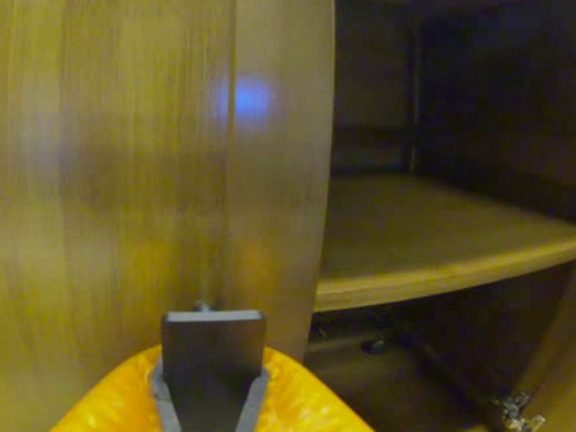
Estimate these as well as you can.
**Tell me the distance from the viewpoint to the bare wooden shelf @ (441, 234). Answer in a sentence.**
In this image, the depth of the bare wooden shelf @ (441, 234) is roughly 31.2 cm.

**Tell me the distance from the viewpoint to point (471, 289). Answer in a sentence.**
In this image, the depth of point (471, 289) is roughly 50.8 cm.

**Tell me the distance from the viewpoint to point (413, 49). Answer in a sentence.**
In this image, the depth of point (413, 49) is roughly 57.2 cm.

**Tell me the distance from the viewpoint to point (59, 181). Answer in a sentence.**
In this image, the depth of point (59, 181) is roughly 13.3 cm.

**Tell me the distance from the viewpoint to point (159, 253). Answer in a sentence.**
In this image, the depth of point (159, 253) is roughly 15.1 cm.

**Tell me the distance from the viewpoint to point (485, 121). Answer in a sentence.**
In this image, the depth of point (485, 121) is roughly 45.9 cm.

